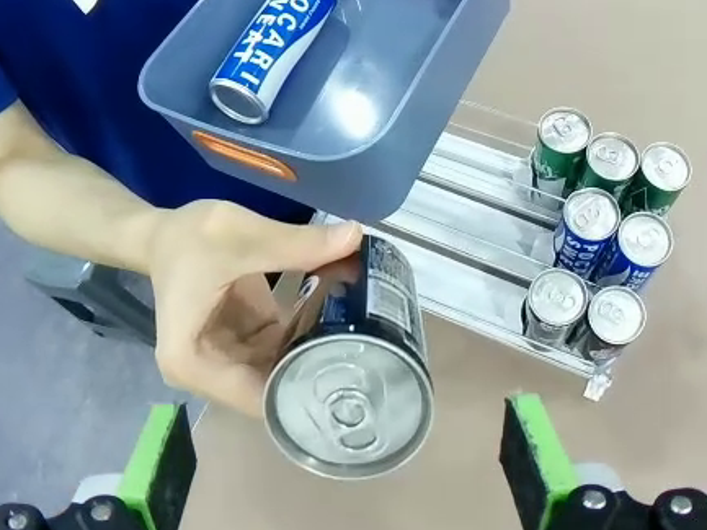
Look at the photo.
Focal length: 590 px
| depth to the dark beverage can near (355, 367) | 197 millimeters |
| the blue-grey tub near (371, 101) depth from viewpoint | 457 millimeters |
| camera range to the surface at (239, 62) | 408 millimeters |
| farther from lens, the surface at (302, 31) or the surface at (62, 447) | the surface at (62, 447) |
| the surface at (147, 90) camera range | 375 millimeters |
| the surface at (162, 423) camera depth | 131 millimeters |
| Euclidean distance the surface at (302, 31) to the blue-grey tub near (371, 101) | 78 millimeters |
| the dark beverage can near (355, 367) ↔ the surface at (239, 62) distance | 291 millimeters |
